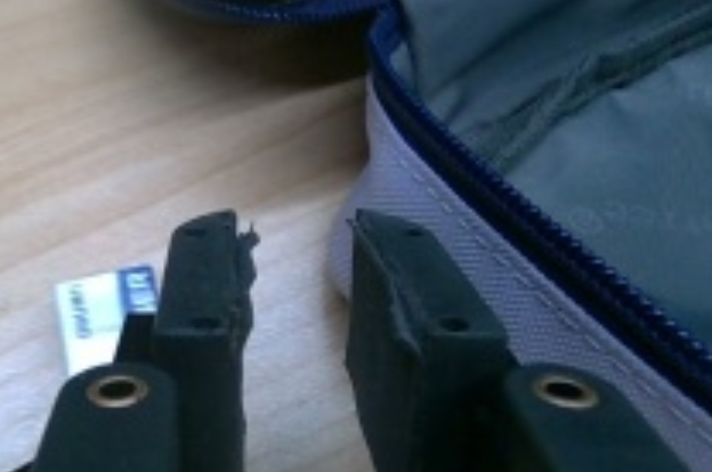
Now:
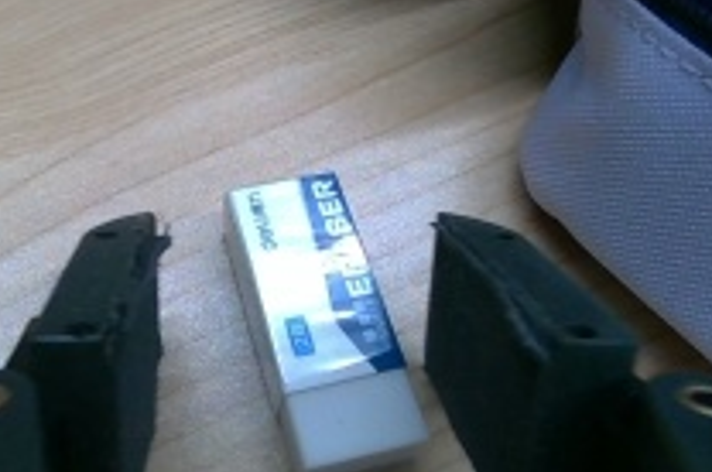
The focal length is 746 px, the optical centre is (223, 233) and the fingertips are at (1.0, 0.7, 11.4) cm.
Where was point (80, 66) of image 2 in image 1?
out of view
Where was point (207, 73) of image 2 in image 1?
[60, 171]
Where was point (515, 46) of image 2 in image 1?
[339, 139]
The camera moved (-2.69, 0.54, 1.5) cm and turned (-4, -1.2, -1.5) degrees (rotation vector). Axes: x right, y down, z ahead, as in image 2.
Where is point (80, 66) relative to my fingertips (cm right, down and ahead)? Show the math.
Same point in image 1: out of view, so can't triangulate
Estimated depth ≈ 13.9 cm
Right of the camera = (x − centre x) × depth / focal length = (80 − 223) × 13.9 / 746 = -2.7 cm
Down from the camera = (y − centre y) × depth / focal length = (66 − 233) × 13.9 / 746 = -3.1 cm
Offset = (right, down, depth) − fingertips = (-2.7, -3.1, 13.9) − (1.0, 0.7, 11.4) = (-3.7, -3.8, 2.5) cm
Would the fingertips close on that exact spot? no
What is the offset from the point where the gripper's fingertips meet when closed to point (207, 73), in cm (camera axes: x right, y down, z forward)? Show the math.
Same point in image 1: (60, 171)
Lens distortion: small
Without the rotation = (60, 171) rotated by (4, 1.2, 1.5) degrees = (77, 114)
Disparity in x = 77 − 207 = -130 px
Pixels from centre = 77 − 223 = -146 px
Depth = (focal length × move right − pixels from centre × move ahead) / disparity = (746 × (-2.69) − (-146) × 1.5) / (-130) = (-2006.74 − (-219)) / (-130) = -1787.74 / (-130) = 13.8 cm
Right of the camera = (x − centre x) × depth / focal length = (207 − 223) × 13.8 / 746 = -0.3 cm
Down from the camera = (y − centre y) × depth / focal length = (73 − 233) × 13.8 / 746 = -3.0 cm
Offset = (right, down, depth) − fingertips = (-0.3, -3.0, 13.8) − (1.0, 0.7, 11.4) = (-1.3, -3.7, 2.4) cm
Would the fingertips close on that exact spot? no
